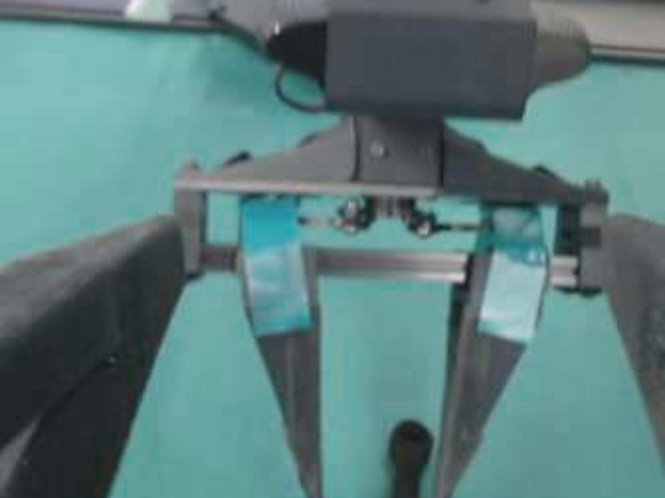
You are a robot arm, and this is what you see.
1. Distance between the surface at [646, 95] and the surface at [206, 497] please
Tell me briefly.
Somewhere around 43.8 cm.
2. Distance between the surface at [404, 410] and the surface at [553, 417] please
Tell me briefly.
Somewhere around 6.3 cm.
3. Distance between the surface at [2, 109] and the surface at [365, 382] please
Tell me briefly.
Somewhere around 33.3 cm.
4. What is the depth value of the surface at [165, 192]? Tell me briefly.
Around 69.1 cm.
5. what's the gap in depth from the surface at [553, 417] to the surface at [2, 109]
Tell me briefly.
Approximately 23.3 cm.
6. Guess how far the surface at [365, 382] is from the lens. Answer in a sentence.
It's 55.8 cm away.
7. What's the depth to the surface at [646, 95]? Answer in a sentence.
It's about 80.5 cm away.
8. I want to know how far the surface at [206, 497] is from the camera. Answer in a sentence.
I'd say 49.8 cm.
